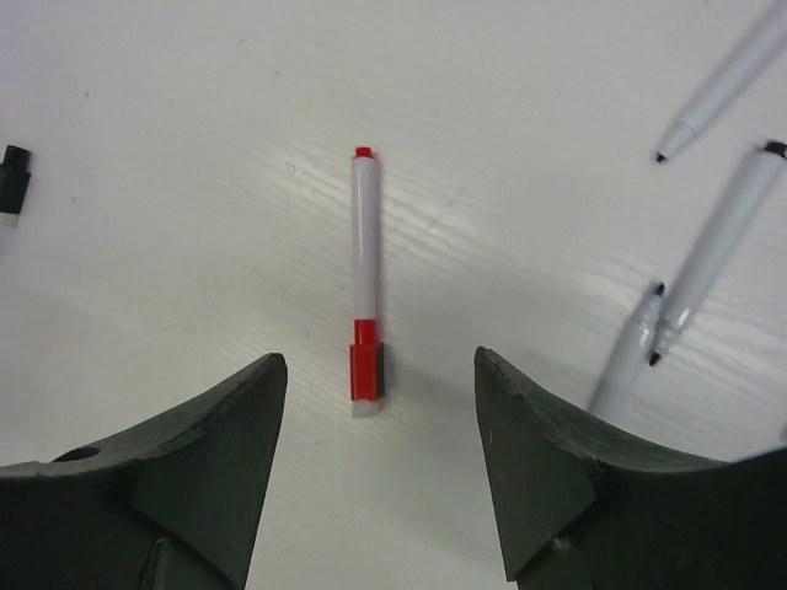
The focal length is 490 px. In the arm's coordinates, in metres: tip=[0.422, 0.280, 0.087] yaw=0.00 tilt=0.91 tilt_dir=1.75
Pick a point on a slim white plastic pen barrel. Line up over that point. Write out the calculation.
Slim white plastic pen barrel: pixel (610, 402)
Going straight down, the gripper lands at: (415, 345)
Error right in the image ≈ 0.076 m
Error up in the image ≈ -0.021 m
Image right, in the arm's axes = (cos(yaw), sin(yaw)) = (cos(0.00), sin(0.00)) = (1.000, 0.000)
Image up, in the arm's axes = (-sin(yaw), cos(yaw)) = (0.000, 1.000)
Move = error right × image right + error up × image up = 0.076 × (1.000, 0.000) + (-0.021) × (0.000, 1.000) = (0.076, -0.021) m
Goal = tip + move = (0.422, 0.280) + (0.076, -0.021) = (0.498, 0.259) m
Length of the move = √(0.076² + (-0.021)²) = 0.079 m
Lined up before the move (within 0.02 m)? 0.079 ≥ 0.02, so no
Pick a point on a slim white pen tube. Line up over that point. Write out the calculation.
Slim white pen tube: pixel (760, 169)
Going straight down, the gripper lands at: (415, 345)
Error right in the image ≈ 0.127 m
Error up in the image ≈ 0.064 m
Image right, in the arm's axes = (cos(yaw), sin(yaw)) = (cos(0.00), sin(0.00)) = (1.000, 0.000)
Image up, in the arm's axes = (-sin(yaw), cos(yaw)) = (0.000, 1.000)
Move = error right × image right + error up × image up = 0.127 × (1.000, 0.000) + 0.064 × (0.000, 1.000) = (0.127, 0.064) m
Goal = tip + move = (0.422, 0.280) + (0.127, 0.064) = (0.549, 0.344) m
Length of the move = √(0.127² + 0.064²) = 0.142 m
Lined up before the move (within 0.02 m)? 0.142 ≥ 0.02, so no
